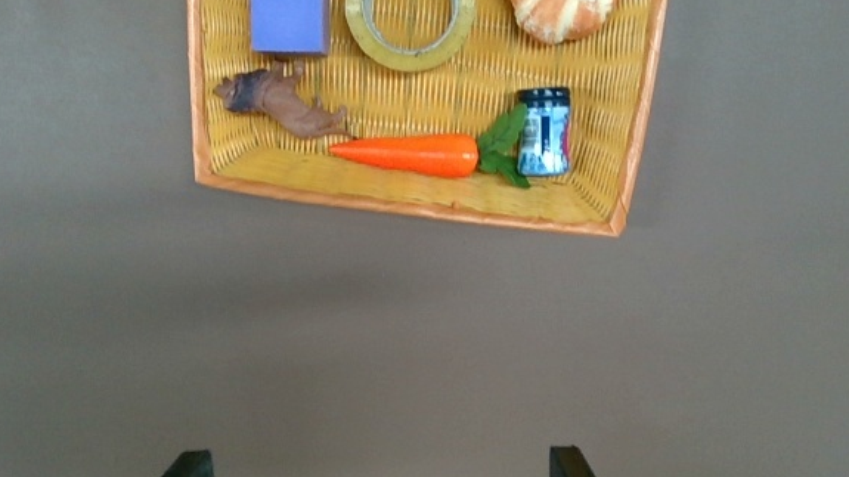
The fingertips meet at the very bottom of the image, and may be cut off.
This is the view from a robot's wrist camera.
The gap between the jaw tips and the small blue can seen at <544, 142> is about forty-one centimetres.
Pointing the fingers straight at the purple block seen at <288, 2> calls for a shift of ten centimetres to the left and twenty-three centimetres up.
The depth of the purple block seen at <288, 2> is forty-eight centimetres.
